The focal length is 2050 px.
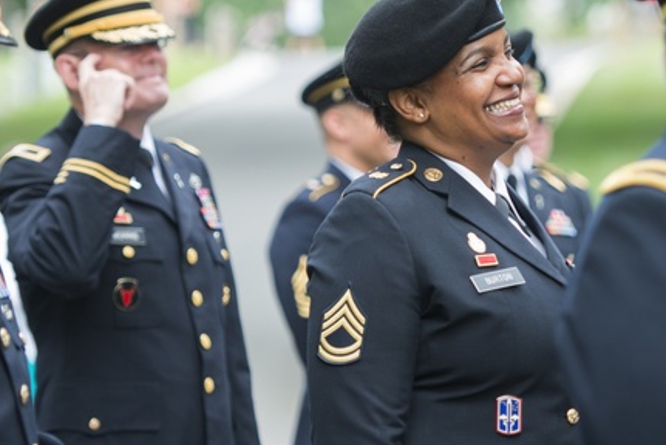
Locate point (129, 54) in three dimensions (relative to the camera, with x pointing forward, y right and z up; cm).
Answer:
(615, -61, 50)

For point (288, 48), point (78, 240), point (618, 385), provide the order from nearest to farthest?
1. point (618, 385)
2. point (78, 240)
3. point (288, 48)

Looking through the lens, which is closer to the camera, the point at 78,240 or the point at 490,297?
the point at 490,297

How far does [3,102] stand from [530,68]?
26216 millimetres

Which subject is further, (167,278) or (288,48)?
(288,48)

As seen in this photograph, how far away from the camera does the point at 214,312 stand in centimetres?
604

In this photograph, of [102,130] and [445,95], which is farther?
[102,130]

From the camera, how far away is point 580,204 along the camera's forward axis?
320 inches

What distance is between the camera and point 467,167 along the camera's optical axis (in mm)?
4828

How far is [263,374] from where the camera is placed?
1363 centimetres

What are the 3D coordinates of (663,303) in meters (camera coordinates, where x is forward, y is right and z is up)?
(3.40, 0.55, -0.14)

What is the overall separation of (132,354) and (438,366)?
5.01ft

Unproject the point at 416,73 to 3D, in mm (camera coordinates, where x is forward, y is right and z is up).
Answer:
(4739, 193, 345)

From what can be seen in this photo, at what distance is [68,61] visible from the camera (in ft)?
20.5

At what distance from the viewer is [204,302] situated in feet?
19.7

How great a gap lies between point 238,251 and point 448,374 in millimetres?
13859

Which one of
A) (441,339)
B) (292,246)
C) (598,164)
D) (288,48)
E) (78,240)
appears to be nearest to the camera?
(441,339)

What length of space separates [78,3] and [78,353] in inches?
42.7

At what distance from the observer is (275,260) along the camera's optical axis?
748 cm

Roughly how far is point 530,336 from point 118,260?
5.69 ft

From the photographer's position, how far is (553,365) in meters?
4.56

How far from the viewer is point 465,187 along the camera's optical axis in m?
4.77

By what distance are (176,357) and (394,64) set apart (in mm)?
1485
